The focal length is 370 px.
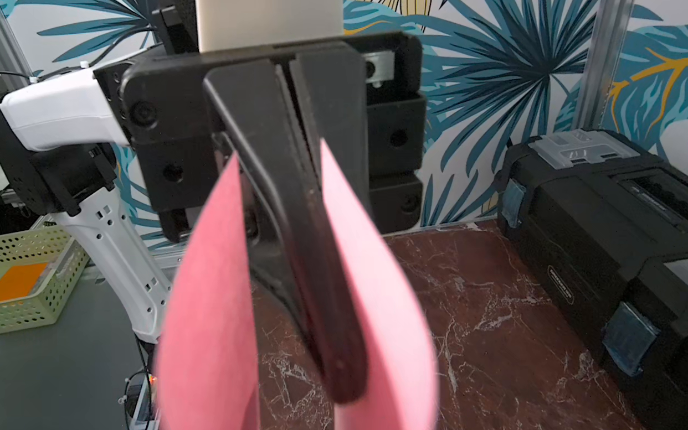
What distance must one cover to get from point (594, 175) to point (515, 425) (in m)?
0.622

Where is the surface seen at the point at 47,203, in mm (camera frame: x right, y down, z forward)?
(-313, -11, 358)

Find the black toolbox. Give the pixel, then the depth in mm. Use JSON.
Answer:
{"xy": [667, 268], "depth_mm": 469}

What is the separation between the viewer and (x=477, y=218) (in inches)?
35.72

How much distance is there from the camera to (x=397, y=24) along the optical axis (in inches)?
24.46

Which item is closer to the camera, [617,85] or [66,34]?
[66,34]

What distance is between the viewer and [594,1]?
2.154 ft

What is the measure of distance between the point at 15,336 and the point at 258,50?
86.8 centimetres

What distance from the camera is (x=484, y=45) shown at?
669 millimetres

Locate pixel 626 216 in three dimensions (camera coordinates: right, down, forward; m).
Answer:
(0.362, -0.003, 0.537)

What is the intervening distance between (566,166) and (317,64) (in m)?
0.638

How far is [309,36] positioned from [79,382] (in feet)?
2.355

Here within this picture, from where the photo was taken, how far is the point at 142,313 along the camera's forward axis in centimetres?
45.3

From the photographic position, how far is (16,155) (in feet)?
1.072

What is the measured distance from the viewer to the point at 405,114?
134mm

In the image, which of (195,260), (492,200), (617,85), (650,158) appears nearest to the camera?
(195,260)

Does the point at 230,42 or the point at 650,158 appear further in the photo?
the point at 650,158

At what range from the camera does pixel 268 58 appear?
100mm
